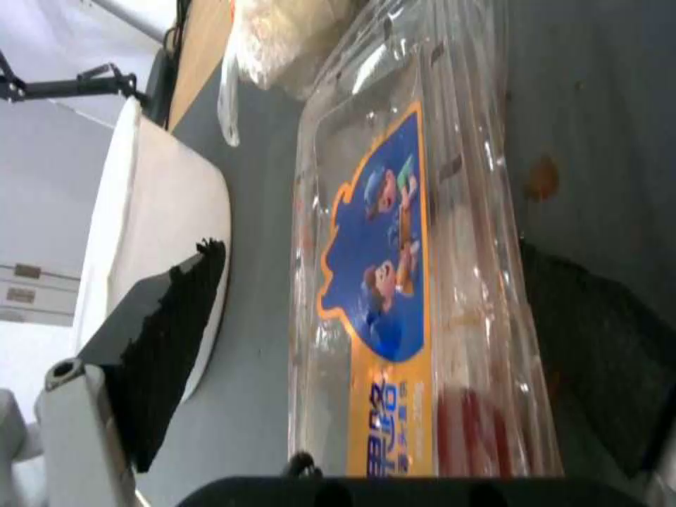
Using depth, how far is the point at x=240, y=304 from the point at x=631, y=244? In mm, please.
about 235 millimeters
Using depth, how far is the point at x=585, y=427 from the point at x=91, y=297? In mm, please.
about 435 millimeters
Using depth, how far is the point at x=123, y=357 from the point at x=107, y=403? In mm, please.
about 7 millimeters
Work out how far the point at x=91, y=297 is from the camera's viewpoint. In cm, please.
about 37.1 centimeters
